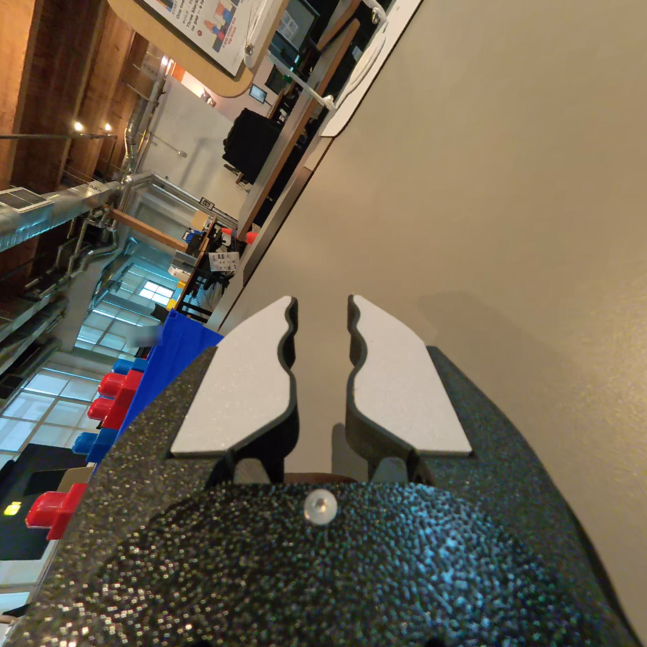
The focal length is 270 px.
I want to know how far the spot at pixel (277, 281) is from the camera. Tell me briefly.
Estimated at 39.1 centimetres.

Can you tell how far the spot at pixel (133, 467) is from the camera? Tell me briefly.
5.9 centimetres or so.

how far is the spot at pixel (624, 316) from the spot at pixel (543, 149) in real life
Tell me briefly.
Approximately 9.3 centimetres.

